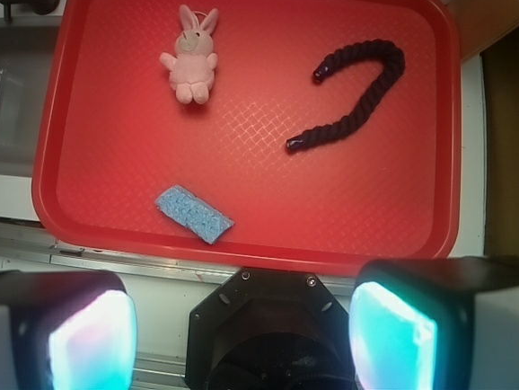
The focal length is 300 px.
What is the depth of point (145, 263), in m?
0.285
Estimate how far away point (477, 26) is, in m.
0.269
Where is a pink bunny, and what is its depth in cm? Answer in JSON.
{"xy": [192, 66], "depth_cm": 27.0}
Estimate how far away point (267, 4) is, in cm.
30.7
